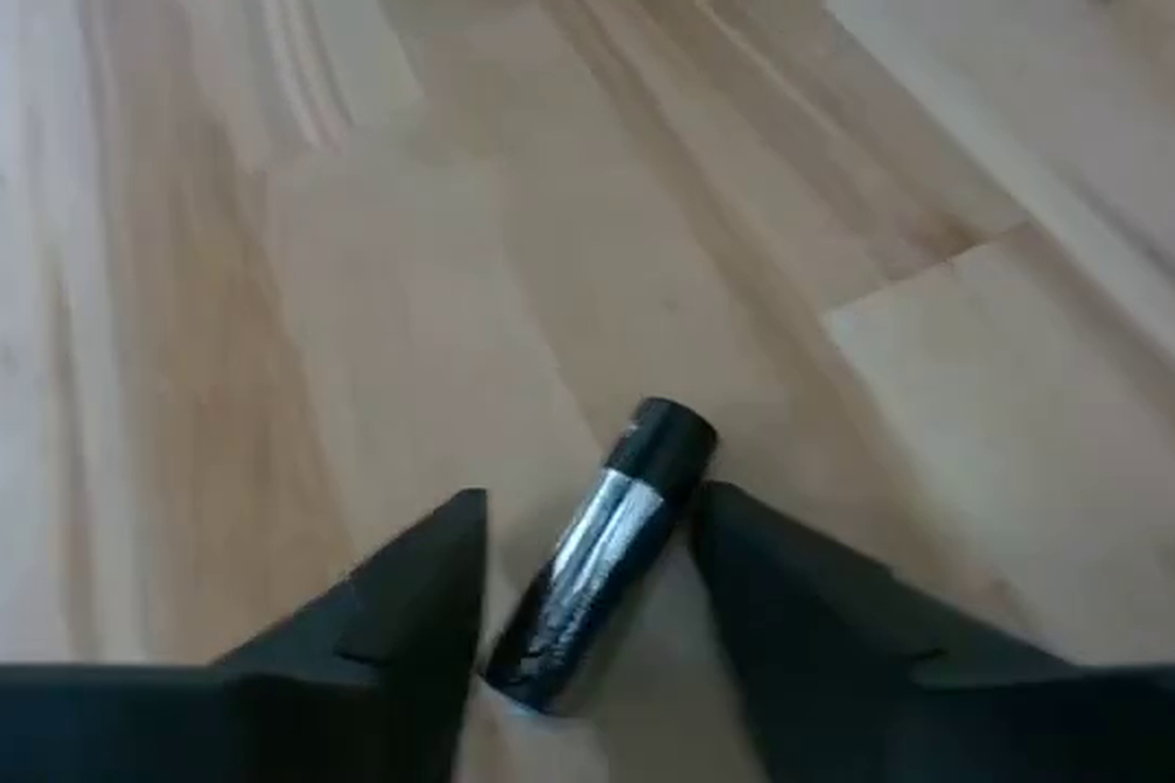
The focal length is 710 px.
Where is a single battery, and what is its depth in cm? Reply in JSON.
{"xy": [602, 554], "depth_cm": 8.7}
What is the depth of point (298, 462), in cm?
10.2
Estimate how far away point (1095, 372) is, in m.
0.10
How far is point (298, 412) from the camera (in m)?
0.11
